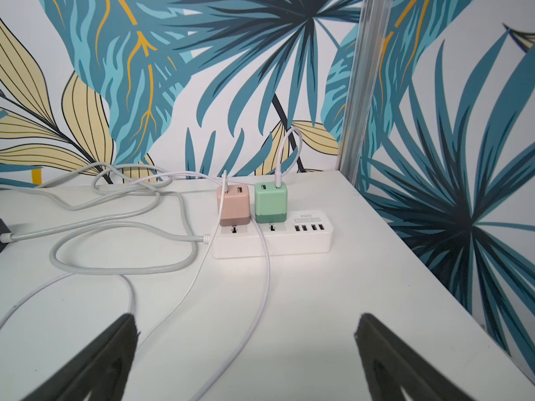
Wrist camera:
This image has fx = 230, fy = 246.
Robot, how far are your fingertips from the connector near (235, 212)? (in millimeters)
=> approx 203 mm
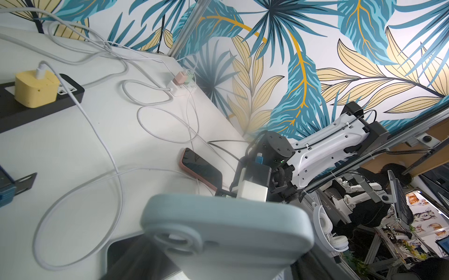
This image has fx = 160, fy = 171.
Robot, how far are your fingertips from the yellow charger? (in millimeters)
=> approx 325 mm
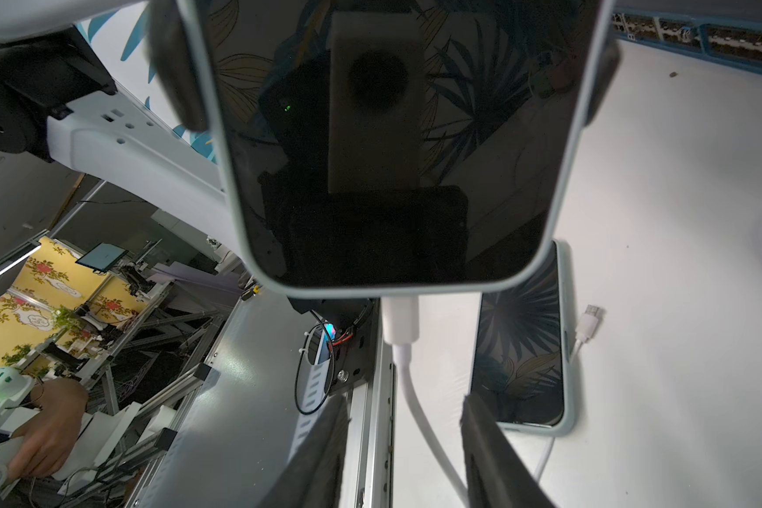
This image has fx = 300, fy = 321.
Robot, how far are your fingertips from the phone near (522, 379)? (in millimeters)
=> approx 149 mm
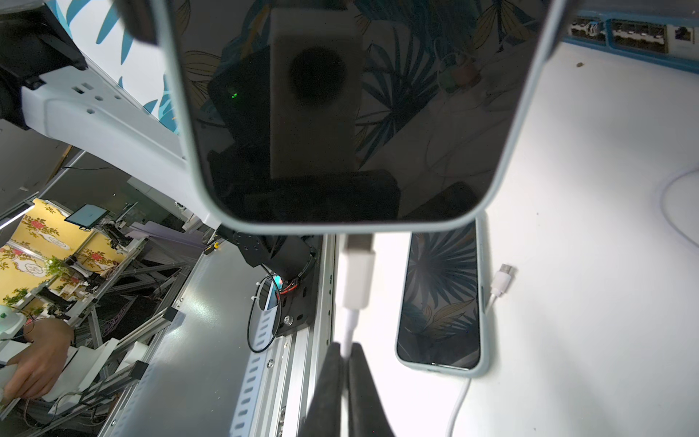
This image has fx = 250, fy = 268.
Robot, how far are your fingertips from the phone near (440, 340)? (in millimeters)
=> approx 134 mm
